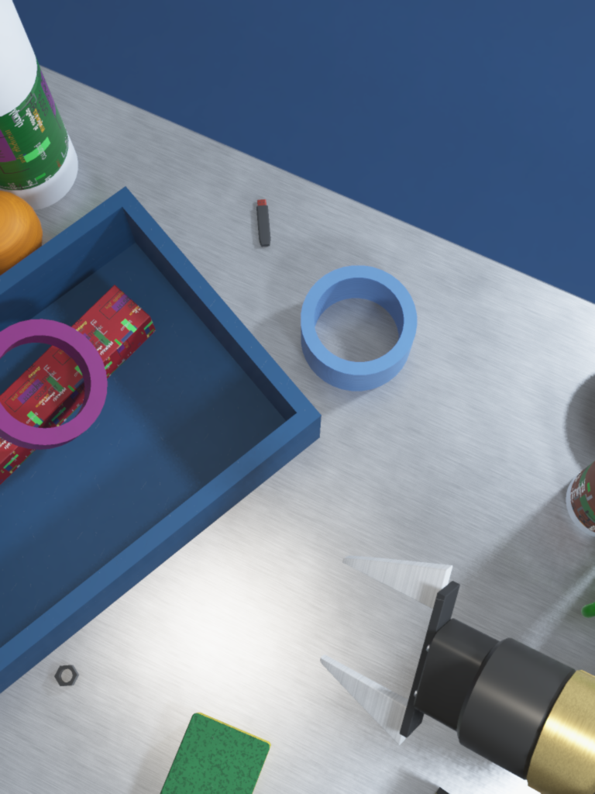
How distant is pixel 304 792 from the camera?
80.7cm

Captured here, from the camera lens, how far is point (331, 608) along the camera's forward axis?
0.846 meters

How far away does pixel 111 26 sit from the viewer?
2094 millimetres

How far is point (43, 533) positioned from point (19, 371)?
0.478 feet

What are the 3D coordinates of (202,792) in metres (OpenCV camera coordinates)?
(-0.072, 0.300, 0.777)

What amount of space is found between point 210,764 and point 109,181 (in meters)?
0.522

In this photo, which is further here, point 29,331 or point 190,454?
point 190,454

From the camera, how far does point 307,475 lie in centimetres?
87.7

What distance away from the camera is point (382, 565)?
2.112 feet

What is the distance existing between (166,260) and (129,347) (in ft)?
0.287

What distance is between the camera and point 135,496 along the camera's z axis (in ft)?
2.853

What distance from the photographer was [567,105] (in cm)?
204.0

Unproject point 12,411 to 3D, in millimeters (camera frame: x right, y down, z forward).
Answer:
(-236, 12, 852)

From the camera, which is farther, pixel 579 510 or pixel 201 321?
pixel 201 321

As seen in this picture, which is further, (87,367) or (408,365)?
(408,365)

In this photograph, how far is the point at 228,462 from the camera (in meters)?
0.877

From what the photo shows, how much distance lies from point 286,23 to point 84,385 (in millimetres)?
1459

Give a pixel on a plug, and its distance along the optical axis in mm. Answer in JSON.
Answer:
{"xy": [263, 222], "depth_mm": 935}
